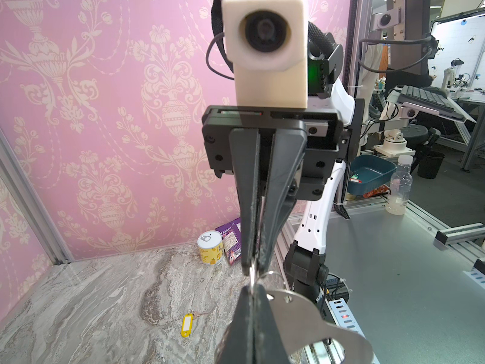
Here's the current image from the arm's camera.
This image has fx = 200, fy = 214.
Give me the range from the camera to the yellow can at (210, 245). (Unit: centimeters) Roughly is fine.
about 60 cm
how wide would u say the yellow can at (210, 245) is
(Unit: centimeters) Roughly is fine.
about 7 cm
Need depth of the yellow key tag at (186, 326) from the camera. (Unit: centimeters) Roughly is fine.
about 47 cm
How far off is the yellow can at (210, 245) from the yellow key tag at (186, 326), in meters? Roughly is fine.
about 0.19 m
